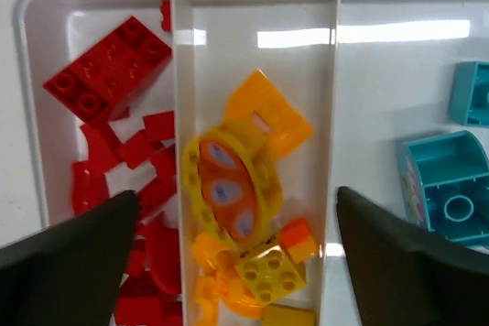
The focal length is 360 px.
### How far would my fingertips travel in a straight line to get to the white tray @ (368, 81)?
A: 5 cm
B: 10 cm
B

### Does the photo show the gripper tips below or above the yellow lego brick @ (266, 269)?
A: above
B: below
A

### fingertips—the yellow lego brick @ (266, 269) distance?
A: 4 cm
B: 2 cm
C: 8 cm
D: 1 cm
C

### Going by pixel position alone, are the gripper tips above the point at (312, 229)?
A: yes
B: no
A

